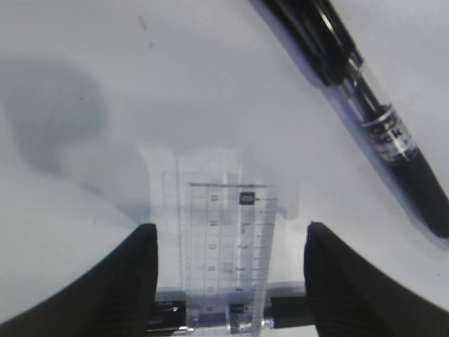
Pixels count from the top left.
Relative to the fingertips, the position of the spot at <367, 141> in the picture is higher.
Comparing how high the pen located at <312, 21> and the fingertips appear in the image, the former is higher.
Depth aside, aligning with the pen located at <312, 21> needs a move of 2 centimeters to the right and 7 centimeters up.
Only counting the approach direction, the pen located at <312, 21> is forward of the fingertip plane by 1 centimeter.
